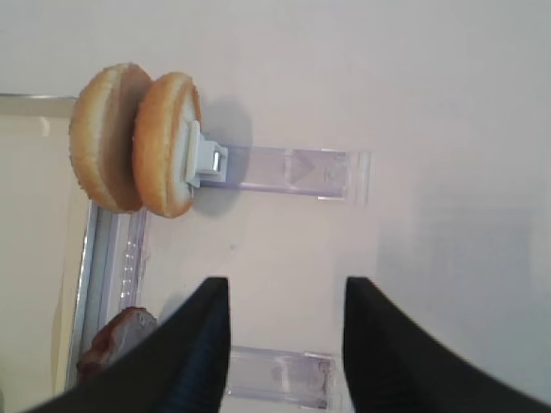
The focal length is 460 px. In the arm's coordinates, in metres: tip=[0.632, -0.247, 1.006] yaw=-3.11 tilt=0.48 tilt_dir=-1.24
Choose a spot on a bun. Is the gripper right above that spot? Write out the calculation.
Bun: pixel (102, 122)
Where the gripper would land: (328, 270)
Gap right in the image: about -0.118 m
Gap up in the image: about 0.084 m
Image right, in the arm's axes = (cos(yaw), sin(yaw)) = (cos(-3.11), sin(-3.11)) = (-1.000, -0.032)
Image up, in the arm's axes = (-sin(yaw), cos(yaw)) = (0.032, -1.000)
Move = gap right * image right + gap up * image up = -0.118 * (-1.000, -0.032) + 0.084 * (0.032, -1.000) = (0.121, -0.080) m
Target = tip + move = (0.632, -0.247) + (0.121, -0.080) = (0.753, -0.327) m
Length of the move = sqrt(0.121^2 + (-0.080)^2) = 0.145 m
Lined up (within 0.02 m)? 0.145 >= 0.02, so no
